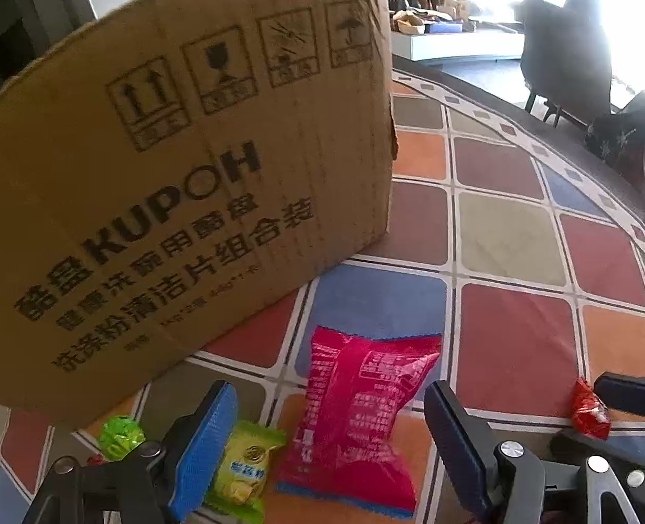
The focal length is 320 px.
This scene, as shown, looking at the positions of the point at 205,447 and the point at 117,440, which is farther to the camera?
the point at 117,440

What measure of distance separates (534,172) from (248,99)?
22.2 cm

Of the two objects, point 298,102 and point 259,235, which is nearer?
point 298,102

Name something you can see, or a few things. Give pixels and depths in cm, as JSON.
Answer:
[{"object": "cardboard box", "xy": [151, 207], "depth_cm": 8.9}, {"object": "yellow-green packet", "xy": [243, 470], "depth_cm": 10.5}, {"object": "green candy", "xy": [122, 436], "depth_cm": 11.2}, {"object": "pink snack bag", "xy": [361, 417], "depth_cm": 9.9}]

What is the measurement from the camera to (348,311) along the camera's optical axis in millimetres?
158

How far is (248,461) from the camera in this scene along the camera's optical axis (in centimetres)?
10.8

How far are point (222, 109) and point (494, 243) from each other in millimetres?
160

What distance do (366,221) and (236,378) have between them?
10.0cm

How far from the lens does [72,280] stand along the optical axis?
8.5cm

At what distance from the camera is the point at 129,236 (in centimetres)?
9.1

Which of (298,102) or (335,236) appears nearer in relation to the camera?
(298,102)

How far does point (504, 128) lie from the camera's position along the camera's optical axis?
9.76 inches

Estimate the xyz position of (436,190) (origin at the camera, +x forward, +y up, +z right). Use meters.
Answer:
(0.203, 0.049, 0.075)

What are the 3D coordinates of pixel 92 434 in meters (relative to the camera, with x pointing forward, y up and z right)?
(0.132, -0.094, -0.137)

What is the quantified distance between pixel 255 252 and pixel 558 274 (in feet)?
0.54

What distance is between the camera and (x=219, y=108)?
8.2cm

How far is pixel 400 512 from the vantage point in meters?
0.09

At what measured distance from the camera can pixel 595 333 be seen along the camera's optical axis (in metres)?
0.12
